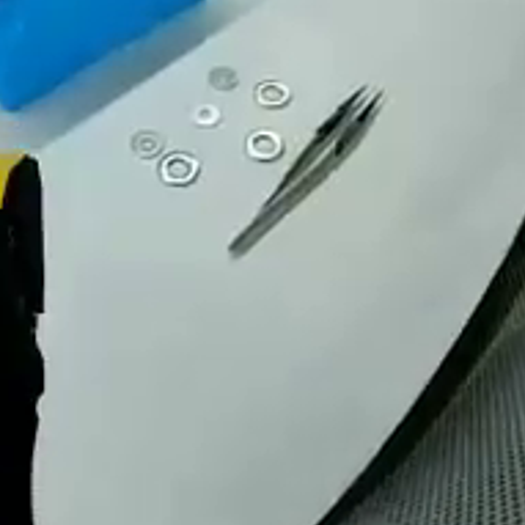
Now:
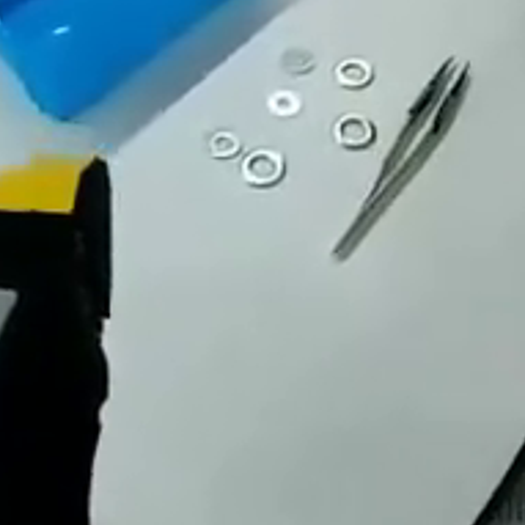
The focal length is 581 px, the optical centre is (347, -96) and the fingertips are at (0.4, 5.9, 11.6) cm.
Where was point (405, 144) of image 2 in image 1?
[308, 161]
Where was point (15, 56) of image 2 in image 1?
out of view
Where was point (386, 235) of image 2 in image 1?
[282, 240]
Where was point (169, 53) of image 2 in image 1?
[110, 60]
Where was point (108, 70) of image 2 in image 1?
[55, 69]
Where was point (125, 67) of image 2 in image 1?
[70, 68]
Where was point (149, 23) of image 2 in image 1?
[94, 31]
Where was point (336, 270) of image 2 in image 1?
[236, 270]
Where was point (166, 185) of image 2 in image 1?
[93, 179]
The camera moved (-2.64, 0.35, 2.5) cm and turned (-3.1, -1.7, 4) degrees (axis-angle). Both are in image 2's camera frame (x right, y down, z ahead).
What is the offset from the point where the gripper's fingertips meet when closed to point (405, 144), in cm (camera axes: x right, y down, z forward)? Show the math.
In image 1: (308, 161)
Lens distortion: large, but it has little effect on this depth
Corrected for the turn = (308, 161) rotated by (3.1, 1.7, -4) degrees = (342, 125)
Disparity in x = 342 − 405 = -63 px
Pixels from centre = 342 − 347 = -5 px
Depth = (focal length × move right − pixels from centre × move ahead) ÷ disparity = (581 × (-2.64) − (-5) × 2.5) ÷ (-63) = (-1533.84 − (-12.5)) ÷ (-63) = -1521.34 ÷ (-63) = 24.1 cm
Right of the camera ≈ 2.6 cm
Down from the camera ≈ 10.6 cm
From the fingertips = (right, down, depth) − fingertips = (2.6, 10.6, 24.1) − (0.4, 5.9, 11.6) = (2.2, 4.7, 12.5) cm
Between the fingers? no
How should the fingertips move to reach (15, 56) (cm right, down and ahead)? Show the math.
In image 1: out of view, so can't triangulate
Depth ≈ 20.6 cm
Right of the camera ≈ -13.7 cm
Down from the camera ≈ 6.3 cm
From the fingertips = (right, down, depth) − fingertips = (-13.7, 6.3, 20.6) − (0.4, 5.9, 11.6) = (-14.1, 0.4, 9.0) cm
Between the fingers? no
